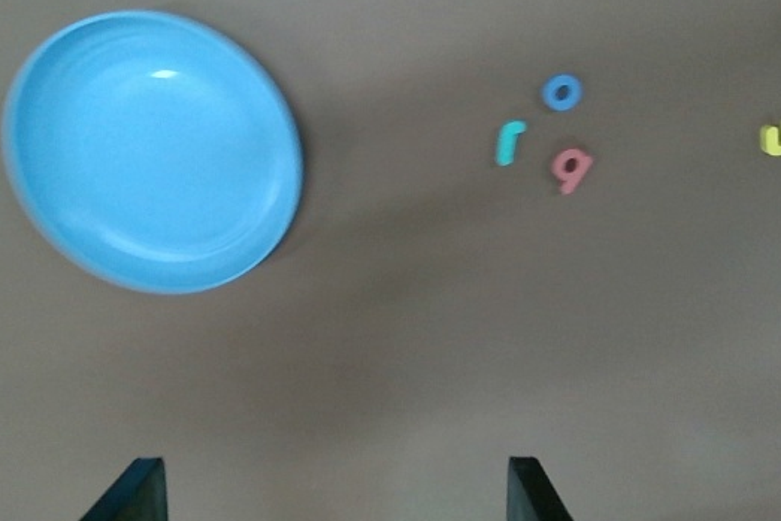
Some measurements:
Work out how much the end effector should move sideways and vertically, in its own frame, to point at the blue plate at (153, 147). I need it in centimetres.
Left by 14.9 cm, up by 11.5 cm
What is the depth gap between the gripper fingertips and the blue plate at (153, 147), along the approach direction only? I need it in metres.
0.260 m
